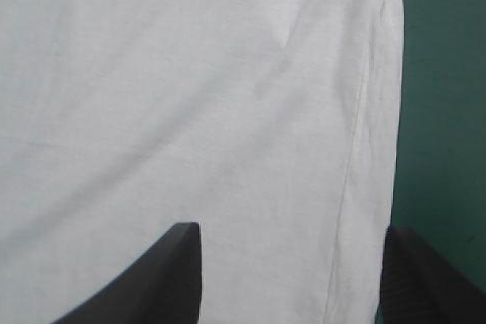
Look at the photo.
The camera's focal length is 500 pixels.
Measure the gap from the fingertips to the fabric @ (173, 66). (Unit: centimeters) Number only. 23.0
